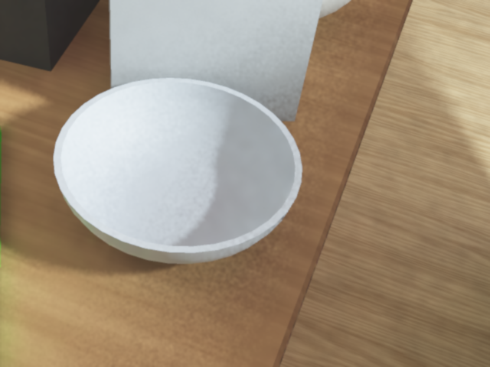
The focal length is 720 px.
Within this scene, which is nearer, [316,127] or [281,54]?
[281,54]

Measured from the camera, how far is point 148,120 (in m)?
0.34

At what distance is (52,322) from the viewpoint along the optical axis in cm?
27.9

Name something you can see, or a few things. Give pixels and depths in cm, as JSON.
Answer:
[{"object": "bowl", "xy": [177, 170], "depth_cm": 33.8}]

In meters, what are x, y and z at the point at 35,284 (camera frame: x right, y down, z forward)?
(-0.085, 0.041, 0.290)

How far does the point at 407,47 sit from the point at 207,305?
4.553 ft

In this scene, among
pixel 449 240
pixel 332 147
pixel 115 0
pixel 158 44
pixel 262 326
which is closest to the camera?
pixel 262 326

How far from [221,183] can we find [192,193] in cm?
1.5

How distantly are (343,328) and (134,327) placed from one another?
31.87 inches

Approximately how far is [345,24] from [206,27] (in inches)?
5.92

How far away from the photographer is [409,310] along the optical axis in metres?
1.09

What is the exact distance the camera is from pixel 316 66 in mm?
416

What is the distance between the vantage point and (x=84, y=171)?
1.040 ft

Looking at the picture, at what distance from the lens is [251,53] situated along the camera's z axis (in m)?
0.34

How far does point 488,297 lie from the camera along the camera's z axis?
1127 mm

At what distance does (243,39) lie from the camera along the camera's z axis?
0.34 meters

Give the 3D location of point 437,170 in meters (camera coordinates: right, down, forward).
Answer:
(0.354, -0.023, 1.316)

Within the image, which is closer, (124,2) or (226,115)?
(124,2)
